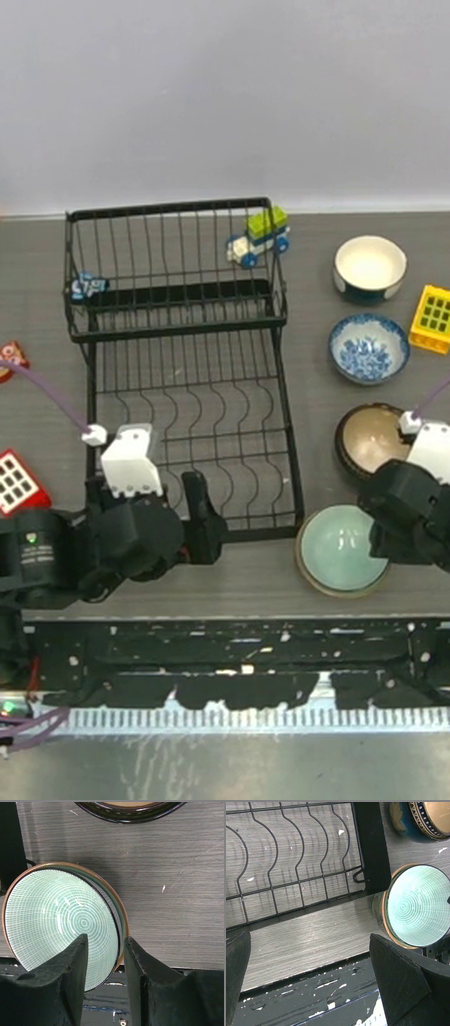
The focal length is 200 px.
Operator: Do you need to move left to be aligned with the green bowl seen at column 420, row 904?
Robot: No.
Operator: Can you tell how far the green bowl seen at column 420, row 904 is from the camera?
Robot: About 28.8 cm from the camera.
